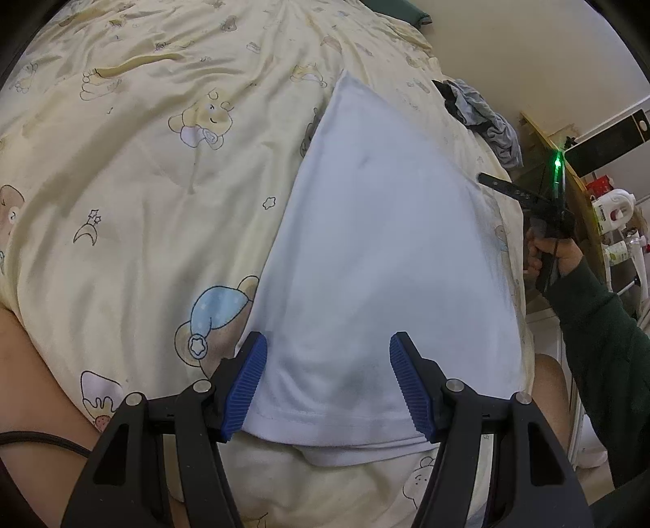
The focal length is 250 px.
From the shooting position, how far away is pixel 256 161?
183 millimetres

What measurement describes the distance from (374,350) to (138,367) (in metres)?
0.151

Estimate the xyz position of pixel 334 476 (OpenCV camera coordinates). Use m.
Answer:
(0.007, 0.143, 0.131)

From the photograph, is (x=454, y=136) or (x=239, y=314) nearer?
(x=239, y=314)

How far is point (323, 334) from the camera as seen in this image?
153mm

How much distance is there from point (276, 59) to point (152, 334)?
0.349 metres

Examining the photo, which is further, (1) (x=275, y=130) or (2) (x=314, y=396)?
(1) (x=275, y=130)

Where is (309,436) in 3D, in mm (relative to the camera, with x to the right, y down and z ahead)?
(-9, 99, 127)

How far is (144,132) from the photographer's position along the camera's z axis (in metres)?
0.139

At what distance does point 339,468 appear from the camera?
0.440 ft

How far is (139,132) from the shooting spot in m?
0.136

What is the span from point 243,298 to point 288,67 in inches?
12.06

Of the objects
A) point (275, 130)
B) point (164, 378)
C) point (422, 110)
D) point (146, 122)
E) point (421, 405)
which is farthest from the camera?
point (422, 110)

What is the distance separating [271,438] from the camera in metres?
0.119

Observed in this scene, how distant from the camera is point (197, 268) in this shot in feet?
0.455

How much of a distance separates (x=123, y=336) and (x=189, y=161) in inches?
5.11

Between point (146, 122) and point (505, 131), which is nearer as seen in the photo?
point (146, 122)

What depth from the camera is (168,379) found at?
4.39 inches

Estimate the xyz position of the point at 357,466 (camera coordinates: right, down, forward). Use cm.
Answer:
(2.3, 14.0, 13.8)

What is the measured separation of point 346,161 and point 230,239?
126 millimetres

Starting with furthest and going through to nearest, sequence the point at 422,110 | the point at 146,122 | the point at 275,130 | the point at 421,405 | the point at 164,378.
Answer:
the point at 422,110, the point at 275,130, the point at 146,122, the point at 164,378, the point at 421,405

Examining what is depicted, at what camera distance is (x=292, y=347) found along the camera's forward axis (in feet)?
0.466

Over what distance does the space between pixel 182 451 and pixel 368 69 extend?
55.5cm
